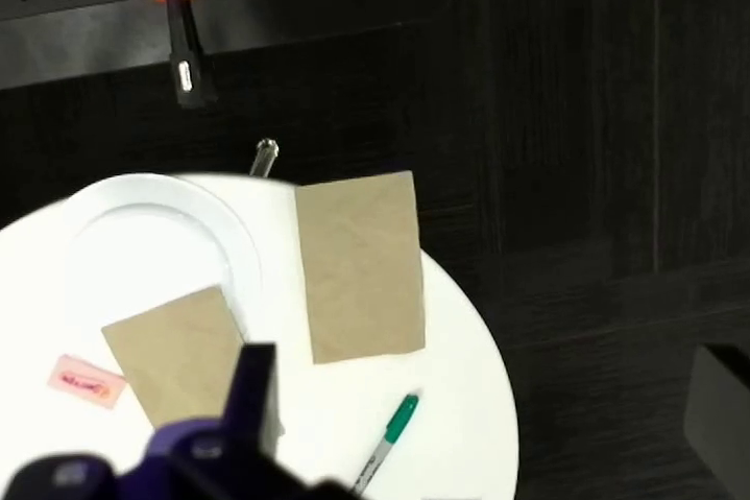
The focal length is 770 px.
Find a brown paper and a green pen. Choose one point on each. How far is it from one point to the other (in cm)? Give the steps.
Brown paper: pixel (357, 212), depth ≈ 65.3 cm
Green pen: pixel (403, 412), depth ≈ 72.1 cm
Gap across the image ≈ 18.8 cm
Depth gap = 72.1 - 65.3 = 6.8 cm
Total distance = sqrt(gap across the image^2 + depth gap^2) = sqrt(18.8^2 + 6.8^2) = 20.0 cm
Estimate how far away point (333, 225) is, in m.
0.654
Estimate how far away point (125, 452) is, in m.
0.693
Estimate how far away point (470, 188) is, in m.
1.444
